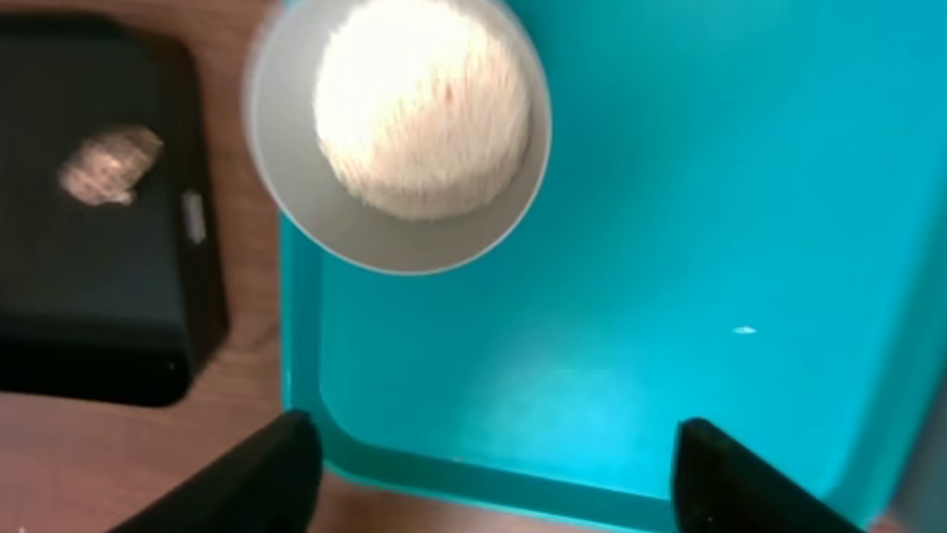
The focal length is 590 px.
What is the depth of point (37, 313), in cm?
33.4
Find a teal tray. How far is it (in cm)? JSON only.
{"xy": [733, 177], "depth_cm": 25.3}
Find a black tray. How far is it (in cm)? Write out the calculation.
Position in the image: (42, 268)
Endpoints: (70, 15), (70, 397)
Apparent size = 397 - 15 = 382 px
Physical size: about 18.9 cm
Depth = focal length * physical size / apparent size = 590 * 18.9 / 382 = 29.2 cm
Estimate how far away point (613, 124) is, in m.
0.255
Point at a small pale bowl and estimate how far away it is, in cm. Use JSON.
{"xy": [397, 113], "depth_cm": 25.5}
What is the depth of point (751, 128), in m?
0.246
